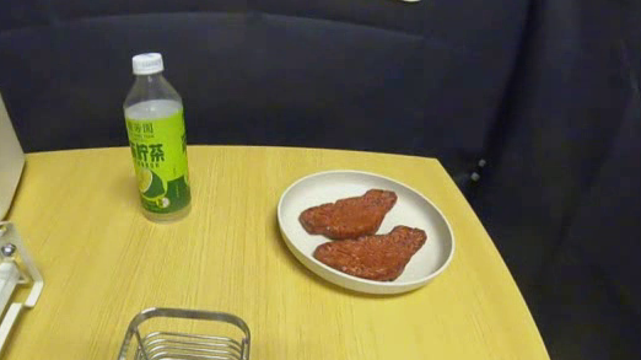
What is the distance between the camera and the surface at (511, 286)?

~40.4 cm.

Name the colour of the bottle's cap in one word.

White

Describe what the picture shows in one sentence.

A light wooden table holds a bottle with a green label, a white plate with two reddish-brown pieces of what looks like meat, and a metal wire basket, with dark fabric behind.

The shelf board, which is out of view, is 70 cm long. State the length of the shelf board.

70 cm

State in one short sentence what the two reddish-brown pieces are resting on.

The two reddish-brown pieces are on the white plate.

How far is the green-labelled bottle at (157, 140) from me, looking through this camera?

~36.0 cm.

